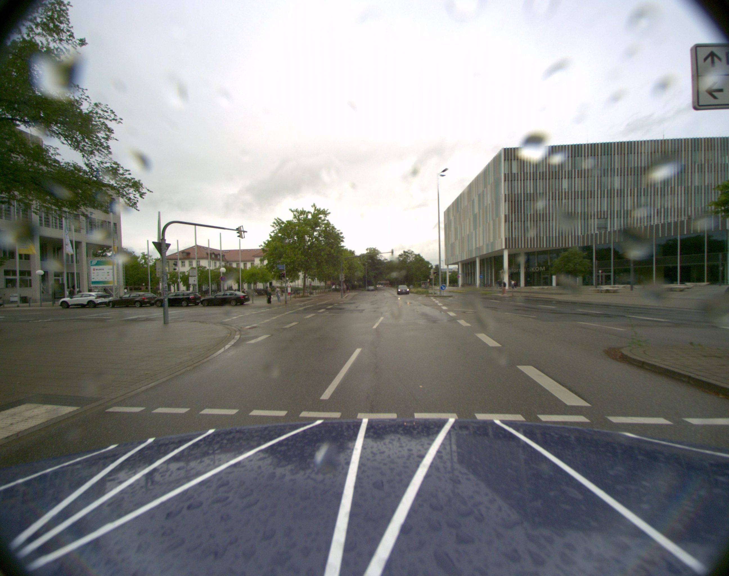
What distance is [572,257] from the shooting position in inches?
1392

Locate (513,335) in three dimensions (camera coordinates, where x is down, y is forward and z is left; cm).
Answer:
(133, 756, -437)

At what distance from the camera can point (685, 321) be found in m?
9.55

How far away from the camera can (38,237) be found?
33719mm

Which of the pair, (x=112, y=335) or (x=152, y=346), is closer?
(x=152, y=346)

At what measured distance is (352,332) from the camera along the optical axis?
9437 mm

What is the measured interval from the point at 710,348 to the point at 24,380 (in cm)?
1423

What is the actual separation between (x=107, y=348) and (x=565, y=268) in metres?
45.3

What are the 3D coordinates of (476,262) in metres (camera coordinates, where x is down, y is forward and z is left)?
(-8.49, 77.87, -33.48)

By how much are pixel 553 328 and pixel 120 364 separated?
39.3 feet

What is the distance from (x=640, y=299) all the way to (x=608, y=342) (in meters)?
20.0

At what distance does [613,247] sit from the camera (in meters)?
46.2

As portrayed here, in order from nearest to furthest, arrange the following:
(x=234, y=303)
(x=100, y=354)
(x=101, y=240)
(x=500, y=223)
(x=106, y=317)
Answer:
(x=100, y=354) → (x=106, y=317) → (x=234, y=303) → (x=101, y=240) → (x=500, y=223)

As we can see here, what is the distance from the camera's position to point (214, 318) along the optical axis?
15.4 metres

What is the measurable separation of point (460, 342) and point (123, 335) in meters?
12.1

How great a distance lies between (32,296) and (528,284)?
86.0 meters

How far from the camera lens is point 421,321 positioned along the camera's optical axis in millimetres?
11008

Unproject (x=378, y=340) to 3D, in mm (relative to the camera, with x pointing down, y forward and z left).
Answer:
(1515, 7861, -386)

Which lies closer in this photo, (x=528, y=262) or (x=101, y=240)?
(x=101, y=240)

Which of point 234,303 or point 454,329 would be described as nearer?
point 454,329

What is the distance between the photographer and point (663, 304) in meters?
16.4

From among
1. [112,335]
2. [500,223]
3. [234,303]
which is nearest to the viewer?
[112,335]

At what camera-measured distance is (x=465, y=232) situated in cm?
7329
